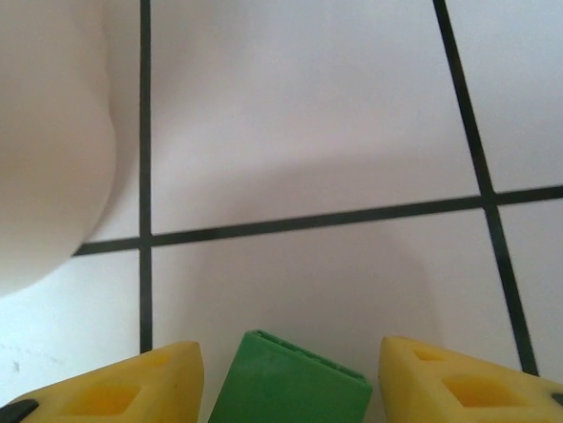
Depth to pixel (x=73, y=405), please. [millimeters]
Depth: 64 millimeters.

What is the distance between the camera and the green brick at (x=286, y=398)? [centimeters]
It's about 8.1 centimeters away.

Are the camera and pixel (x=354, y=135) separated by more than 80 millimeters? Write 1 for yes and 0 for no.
1

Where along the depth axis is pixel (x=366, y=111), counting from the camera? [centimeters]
Maybe 11.6 centimeters.

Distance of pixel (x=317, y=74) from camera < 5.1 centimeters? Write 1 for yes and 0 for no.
0

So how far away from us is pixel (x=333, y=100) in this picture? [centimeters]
11.8 centimeters from the camera.

